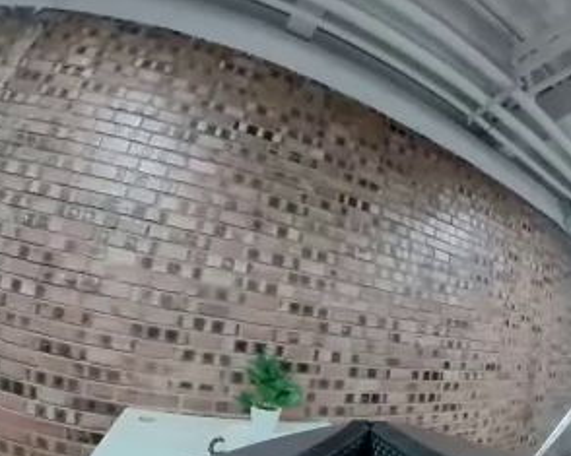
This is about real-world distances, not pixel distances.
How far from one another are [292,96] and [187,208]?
29.50 inches

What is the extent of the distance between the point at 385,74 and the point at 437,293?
4.448ft

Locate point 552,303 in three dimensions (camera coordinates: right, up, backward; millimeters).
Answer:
(2120, -533, -1669)

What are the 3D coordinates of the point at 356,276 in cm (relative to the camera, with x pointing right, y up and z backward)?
(31.6, -21.6, -128.2)

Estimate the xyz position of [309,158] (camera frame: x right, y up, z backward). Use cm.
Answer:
(10.6, 32.7, -138.3)

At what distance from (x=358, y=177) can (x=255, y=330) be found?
2.849ft

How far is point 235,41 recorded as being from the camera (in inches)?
56.95

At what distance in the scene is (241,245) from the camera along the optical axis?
47.04 inches

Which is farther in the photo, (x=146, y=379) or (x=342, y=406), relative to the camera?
(x=342, y=406)

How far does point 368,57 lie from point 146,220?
151.5cm

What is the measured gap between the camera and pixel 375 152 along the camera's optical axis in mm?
1501

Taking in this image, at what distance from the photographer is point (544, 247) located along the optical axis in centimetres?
179.2

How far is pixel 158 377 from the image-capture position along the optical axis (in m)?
0.980

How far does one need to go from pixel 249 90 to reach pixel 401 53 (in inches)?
30.94

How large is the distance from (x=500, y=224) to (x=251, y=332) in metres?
1.748

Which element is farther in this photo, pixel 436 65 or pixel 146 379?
pixel 436 65

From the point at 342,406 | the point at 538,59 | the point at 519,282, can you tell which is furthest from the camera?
the point at 519,282

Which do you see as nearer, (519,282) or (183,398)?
(183,398)

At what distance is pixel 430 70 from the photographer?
1418mm

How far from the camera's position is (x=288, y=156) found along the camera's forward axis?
4.456ft

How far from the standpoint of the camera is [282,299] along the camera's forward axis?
3.850 ft

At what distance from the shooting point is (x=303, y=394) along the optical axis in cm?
107.7

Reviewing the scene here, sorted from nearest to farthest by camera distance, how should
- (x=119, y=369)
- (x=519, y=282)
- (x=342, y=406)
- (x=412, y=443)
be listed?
(x=412, y=443) < (x=119, y=369) < (x=342, y=406) < (x=519, y=282)
